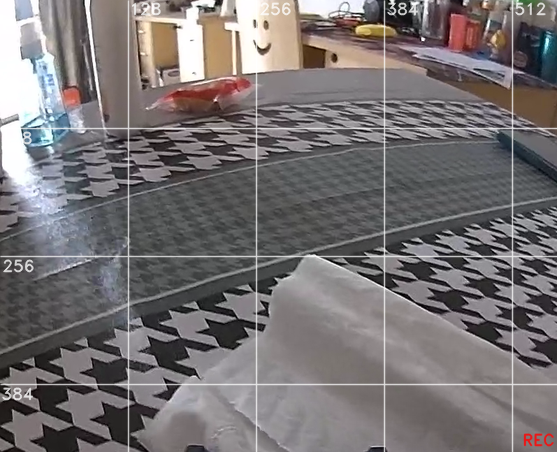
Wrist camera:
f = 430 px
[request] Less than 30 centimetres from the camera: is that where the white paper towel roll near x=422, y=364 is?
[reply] yes
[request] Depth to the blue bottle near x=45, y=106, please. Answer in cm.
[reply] about 35.4 centimetres
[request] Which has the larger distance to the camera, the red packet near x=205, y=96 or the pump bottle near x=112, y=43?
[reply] the red packet
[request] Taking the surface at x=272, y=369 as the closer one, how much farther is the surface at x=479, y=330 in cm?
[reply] about 3.2 centimetres
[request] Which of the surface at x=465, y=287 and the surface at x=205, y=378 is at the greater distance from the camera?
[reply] the surface at x=465, y=287
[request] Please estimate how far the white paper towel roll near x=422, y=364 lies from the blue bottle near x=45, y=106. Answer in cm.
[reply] about 38.5 centimetres
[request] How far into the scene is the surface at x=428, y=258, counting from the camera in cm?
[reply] about 20.8 centimetres
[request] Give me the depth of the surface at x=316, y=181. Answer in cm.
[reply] about 27.4 centimetres
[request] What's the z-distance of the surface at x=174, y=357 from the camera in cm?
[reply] about 15.1 centimetres
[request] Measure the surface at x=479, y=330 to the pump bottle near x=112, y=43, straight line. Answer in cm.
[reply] about 33.0 centimetres
